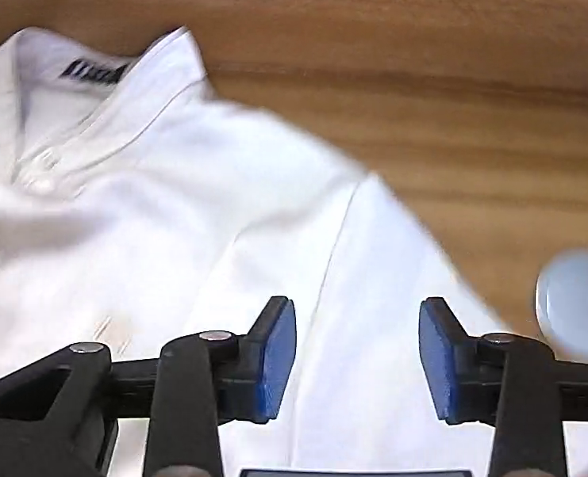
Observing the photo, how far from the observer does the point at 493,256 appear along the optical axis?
0.967 feet

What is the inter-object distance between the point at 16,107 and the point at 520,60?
341 millimetres

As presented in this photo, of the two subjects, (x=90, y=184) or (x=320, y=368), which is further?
(x=90, y=184)

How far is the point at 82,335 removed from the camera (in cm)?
28.7

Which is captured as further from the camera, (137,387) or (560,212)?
(560,212)

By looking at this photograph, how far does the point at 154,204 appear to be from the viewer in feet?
1.07

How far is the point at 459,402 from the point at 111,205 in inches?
10.73

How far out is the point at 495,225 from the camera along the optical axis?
30.4cm

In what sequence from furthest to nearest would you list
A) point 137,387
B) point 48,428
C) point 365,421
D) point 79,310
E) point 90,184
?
1. point 90,184
2. point 79,310
3. point 365,421
4. point 137,387
5. point 48,428

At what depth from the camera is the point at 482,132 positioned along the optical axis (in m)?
0.34

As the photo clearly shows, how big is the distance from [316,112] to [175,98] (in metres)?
0.09

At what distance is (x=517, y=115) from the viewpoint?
344mm

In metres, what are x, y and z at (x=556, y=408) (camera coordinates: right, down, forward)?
(0.034, 0.024, 0.072)

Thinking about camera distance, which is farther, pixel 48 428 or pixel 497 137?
pixel 497 137

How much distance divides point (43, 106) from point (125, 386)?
1.161 ft

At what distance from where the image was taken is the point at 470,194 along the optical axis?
12.47 inches

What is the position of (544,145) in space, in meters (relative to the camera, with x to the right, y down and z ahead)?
(0.149, -0.054, 0.329)

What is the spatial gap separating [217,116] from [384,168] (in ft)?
0.34

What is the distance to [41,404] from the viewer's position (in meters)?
0.08

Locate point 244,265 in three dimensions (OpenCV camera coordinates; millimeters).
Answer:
(-25, 13, 296)

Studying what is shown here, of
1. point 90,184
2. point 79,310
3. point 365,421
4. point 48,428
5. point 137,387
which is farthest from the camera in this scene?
point 90,184

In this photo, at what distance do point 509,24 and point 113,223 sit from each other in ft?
0.83

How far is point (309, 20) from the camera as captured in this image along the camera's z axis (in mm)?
343
